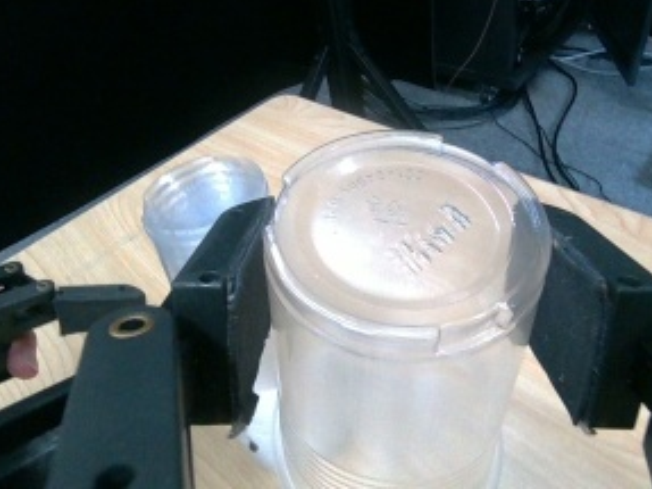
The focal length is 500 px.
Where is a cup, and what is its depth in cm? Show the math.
Pixel: (212, 183)
Opposite edges: (152, 240), (242, 159)
Apparent span = sqrt((242 - 152)**2 + (240 - 159)**2) = 121 px
Actual span ~ 4.7 cm
Depth = focal length * actual span / apparent span = 500 * 4.7 / 121 = 19.4 cm
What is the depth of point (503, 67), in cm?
156.0
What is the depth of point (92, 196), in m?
1.413
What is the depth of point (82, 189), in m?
1.387
